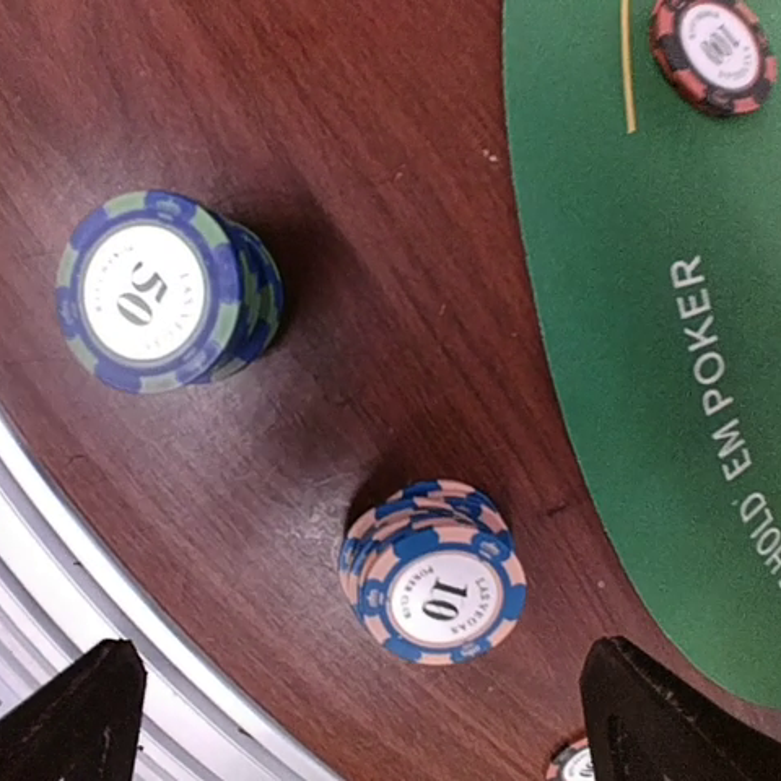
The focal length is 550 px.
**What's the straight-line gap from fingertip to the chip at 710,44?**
Around 6.9 in

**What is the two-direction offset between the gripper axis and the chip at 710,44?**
Right 3.7 in, up 5.1 in

